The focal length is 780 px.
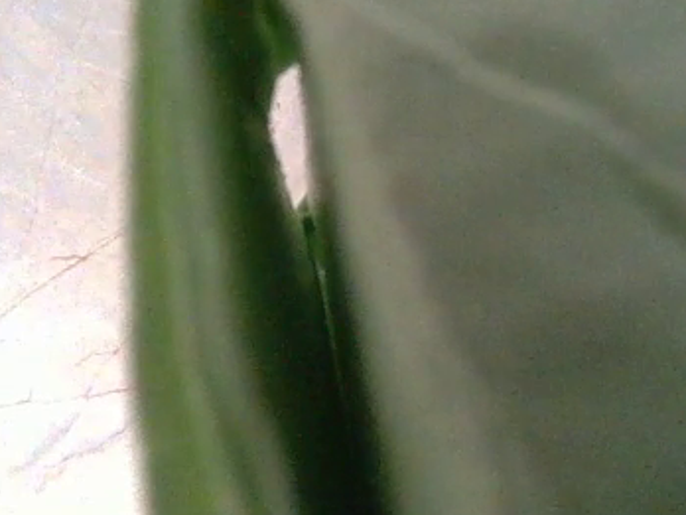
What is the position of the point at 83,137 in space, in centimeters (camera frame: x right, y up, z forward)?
(-6.2, 2.9, 18.6)

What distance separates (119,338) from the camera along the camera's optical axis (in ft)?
0.69

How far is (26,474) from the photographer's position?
211 millimetres

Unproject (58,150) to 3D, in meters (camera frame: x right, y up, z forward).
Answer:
(-0.067, 0.025, 0.184)

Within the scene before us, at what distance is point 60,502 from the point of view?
0.22 meters

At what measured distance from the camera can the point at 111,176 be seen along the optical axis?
193 mm

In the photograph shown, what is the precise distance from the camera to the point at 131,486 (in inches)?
9.09

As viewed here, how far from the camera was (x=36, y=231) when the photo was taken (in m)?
0.19

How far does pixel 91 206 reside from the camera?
7.61 inches

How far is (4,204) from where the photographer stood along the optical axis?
0.18 m

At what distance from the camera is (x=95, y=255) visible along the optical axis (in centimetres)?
19.9
